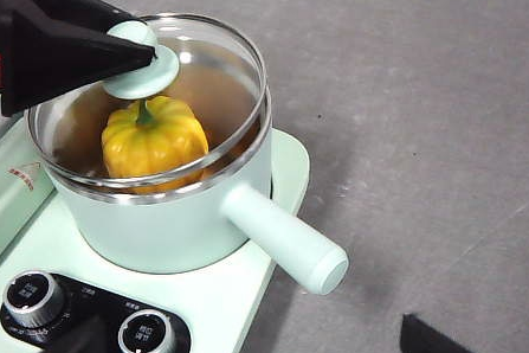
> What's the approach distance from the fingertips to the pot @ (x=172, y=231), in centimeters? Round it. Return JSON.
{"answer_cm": 20}
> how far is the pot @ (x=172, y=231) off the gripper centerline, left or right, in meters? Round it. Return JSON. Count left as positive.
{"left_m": 0.05}
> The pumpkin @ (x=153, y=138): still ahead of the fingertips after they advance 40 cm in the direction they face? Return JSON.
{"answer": false}
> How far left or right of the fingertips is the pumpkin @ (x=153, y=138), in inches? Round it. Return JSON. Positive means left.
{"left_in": 3}
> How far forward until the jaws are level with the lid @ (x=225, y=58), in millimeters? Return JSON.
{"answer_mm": 289}
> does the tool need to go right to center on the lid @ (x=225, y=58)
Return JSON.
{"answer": false}
